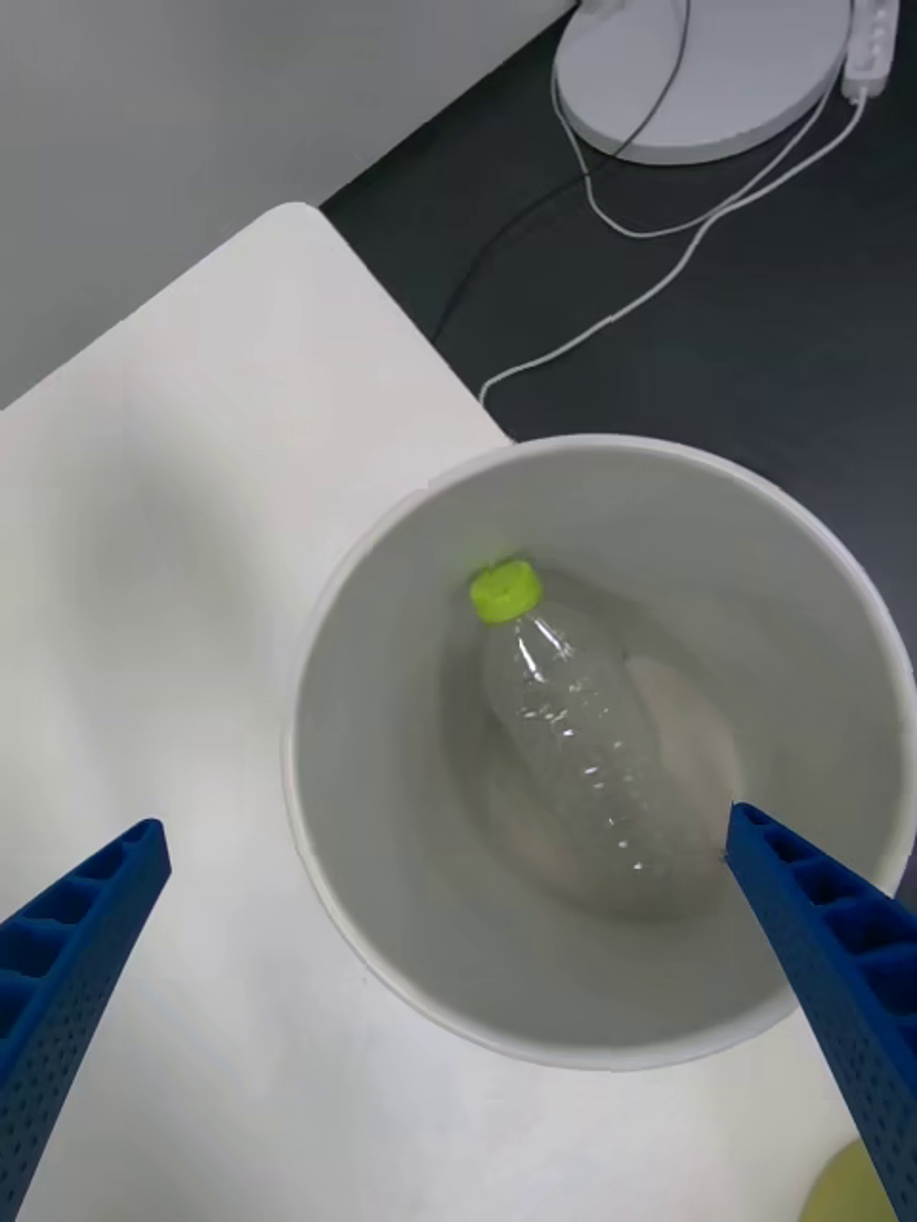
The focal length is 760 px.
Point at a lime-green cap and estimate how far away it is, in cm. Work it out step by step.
Position in the image: (505, 592)
Edges: (475, 604), (537, 579)
Apparent size = sqrt((537 - 475)**2 + (604 - 579)**2) = 67 px
Physical size ~ 3.0 cm
Distance from the camera = focal length * physical size / apparent size = 760 * 3.0 / 67 = 34.0 cm
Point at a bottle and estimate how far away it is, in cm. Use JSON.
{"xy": [572, 707], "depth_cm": 34.3}
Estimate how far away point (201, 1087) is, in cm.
46.9
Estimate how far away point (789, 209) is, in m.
1.411
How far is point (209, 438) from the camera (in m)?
0.632
